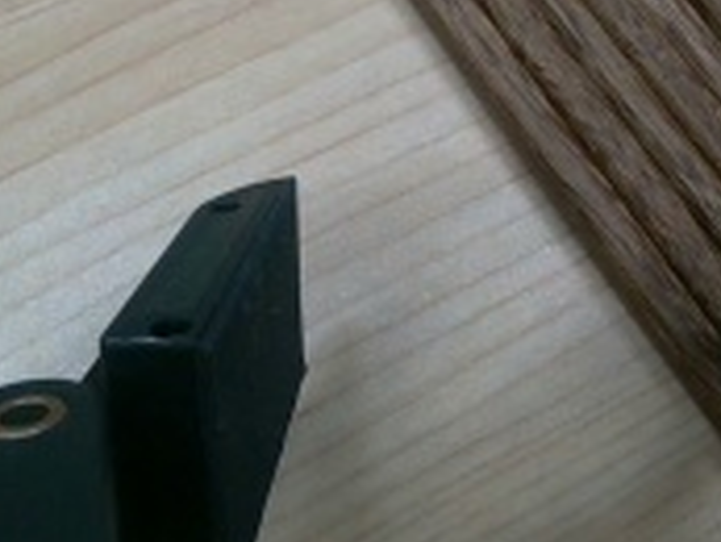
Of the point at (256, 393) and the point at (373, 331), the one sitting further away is the point at (373, 331).
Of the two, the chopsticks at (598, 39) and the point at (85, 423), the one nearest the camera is the point at (85, 423).
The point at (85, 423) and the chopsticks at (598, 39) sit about 9.1 centimeters from each other.
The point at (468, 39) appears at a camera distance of 12.8 centimeters.
